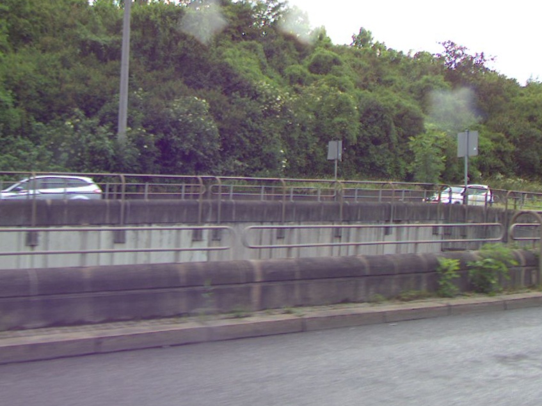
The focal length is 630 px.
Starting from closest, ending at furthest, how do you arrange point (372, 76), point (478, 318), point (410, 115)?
point (478, 318) → point (410, 115) → point (372, 76)

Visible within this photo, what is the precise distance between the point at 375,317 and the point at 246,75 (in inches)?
1000

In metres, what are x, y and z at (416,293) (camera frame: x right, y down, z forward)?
(1.99, 1.23, 9.40)

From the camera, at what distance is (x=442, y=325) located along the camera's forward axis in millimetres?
7975

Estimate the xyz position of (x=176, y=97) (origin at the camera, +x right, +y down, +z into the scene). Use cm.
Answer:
(-418, -446, 2746)

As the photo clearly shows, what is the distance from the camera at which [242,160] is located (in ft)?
99.6

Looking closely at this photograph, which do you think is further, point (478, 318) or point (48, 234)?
point (48, 234)

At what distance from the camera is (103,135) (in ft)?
79.1

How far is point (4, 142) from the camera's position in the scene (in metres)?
22.7

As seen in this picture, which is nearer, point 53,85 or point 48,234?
point 48,234

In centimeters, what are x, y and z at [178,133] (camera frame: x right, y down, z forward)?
(-398, -284, 2677)

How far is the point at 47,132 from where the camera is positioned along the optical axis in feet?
78.4

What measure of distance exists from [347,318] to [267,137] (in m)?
22.7

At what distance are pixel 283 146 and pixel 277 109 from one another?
1.91 metres

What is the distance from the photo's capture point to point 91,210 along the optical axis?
1578 centimetres

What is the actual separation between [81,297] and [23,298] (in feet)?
2.10

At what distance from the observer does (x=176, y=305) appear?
281 inches

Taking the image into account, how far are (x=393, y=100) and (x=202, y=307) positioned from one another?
33.8 metres

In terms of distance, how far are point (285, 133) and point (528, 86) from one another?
28.9 m

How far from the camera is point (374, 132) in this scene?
3667 centimetres

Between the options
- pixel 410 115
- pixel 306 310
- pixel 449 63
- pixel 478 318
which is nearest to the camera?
pixel 306 310

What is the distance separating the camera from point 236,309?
295 inches

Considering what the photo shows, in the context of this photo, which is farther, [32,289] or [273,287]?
[273,287]
